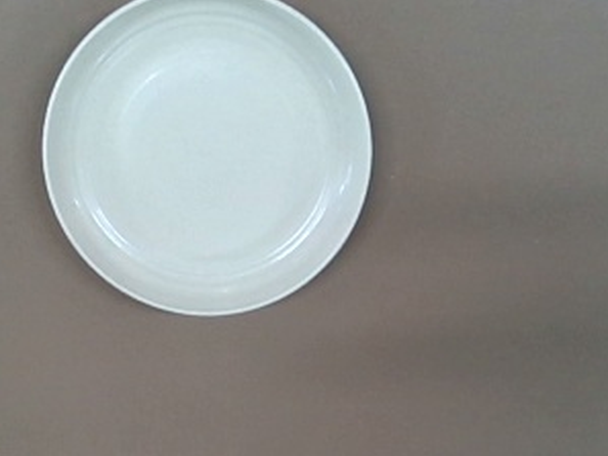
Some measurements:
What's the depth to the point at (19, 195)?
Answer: Roughly 49.9 cm from the viewpoint.
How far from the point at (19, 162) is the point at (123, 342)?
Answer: Approximately 13.7 cm.
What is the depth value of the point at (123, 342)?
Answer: Roughly 52.9 cm.
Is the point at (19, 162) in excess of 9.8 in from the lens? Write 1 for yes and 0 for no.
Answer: 1
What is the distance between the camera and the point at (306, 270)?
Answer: I'd say 51.3 cm.
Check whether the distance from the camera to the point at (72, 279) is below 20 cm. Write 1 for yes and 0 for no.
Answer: 0
